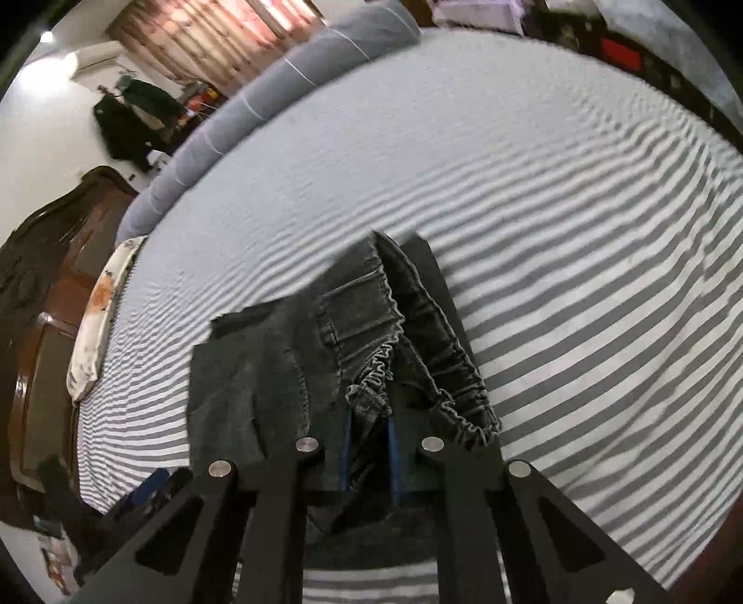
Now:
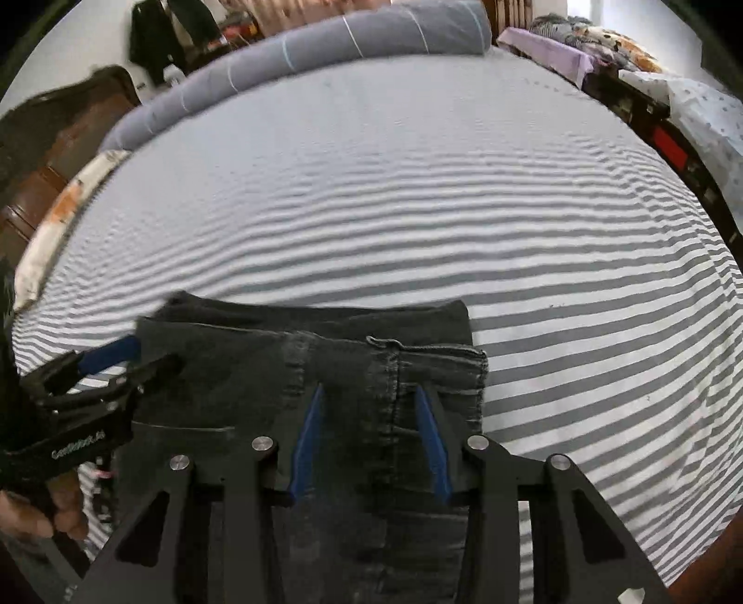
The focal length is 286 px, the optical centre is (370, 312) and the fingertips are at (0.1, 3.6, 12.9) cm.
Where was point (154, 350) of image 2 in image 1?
[210, 370]
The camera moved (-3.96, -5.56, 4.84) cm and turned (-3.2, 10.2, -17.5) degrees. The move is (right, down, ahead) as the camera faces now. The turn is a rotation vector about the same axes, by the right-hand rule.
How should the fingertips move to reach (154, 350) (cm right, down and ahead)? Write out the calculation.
In image 1: (210, 370)
Lens distortion: too large to triangulate
Depth by eye ~ 17.5 cm
Right of the camera ~ -16.9 cm
Down from the camera ~ 3.0 cm
Offset = (right, down, depth) - fingertips = (-16.9, 3.0, 17.5) - (0.1, 3.6, 12.9) = (-17.0, -0.6, 4.6) cm
Between the fingers? no
